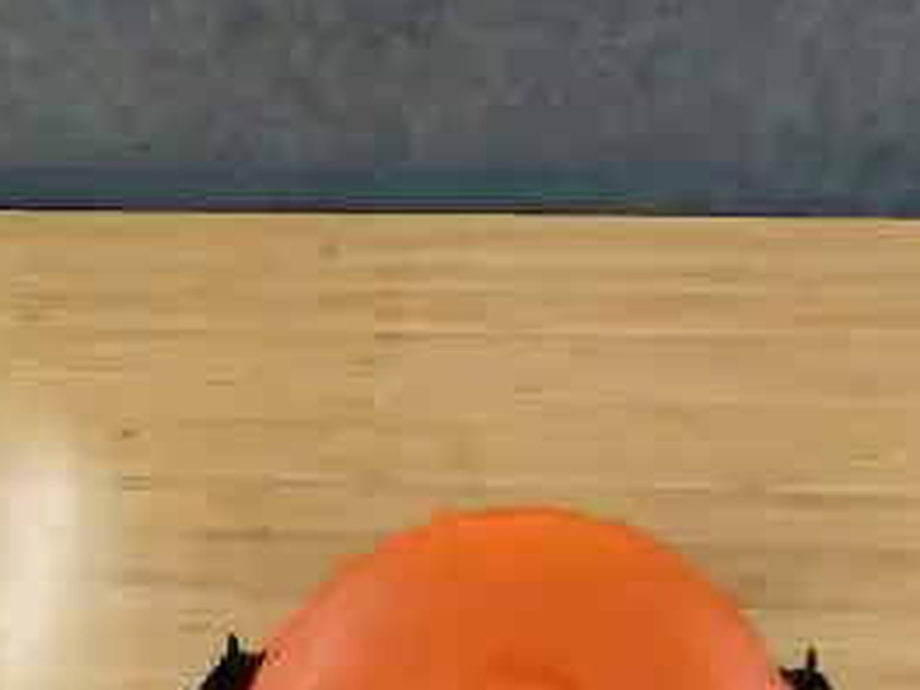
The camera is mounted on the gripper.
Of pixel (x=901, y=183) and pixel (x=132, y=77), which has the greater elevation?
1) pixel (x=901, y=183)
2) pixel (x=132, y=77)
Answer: 2)
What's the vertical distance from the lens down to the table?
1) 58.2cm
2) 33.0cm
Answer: 2)
